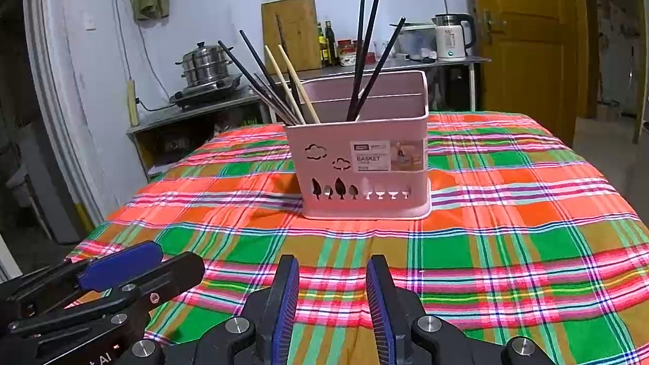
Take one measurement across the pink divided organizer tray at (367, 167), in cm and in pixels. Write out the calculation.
Physical size ≈ 13.8 cm
Edge pixels: (290, 148), (426, 144)
Size in the image = √((426 − 290)² + (148 − 144)²) = 136 px
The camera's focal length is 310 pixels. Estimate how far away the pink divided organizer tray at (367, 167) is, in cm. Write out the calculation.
Depth = focal length × physical size ÷ size in the image = 310 × 13.8 ÷ 136 = 31.5 cm
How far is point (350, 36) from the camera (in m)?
1.69
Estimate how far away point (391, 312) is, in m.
0.08
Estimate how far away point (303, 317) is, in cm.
23.0
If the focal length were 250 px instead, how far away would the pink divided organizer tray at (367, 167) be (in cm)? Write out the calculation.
Depth = focal length × physical size ÷ size in the image = 250 × 13.8 ÷ 136 = 25.4 cm
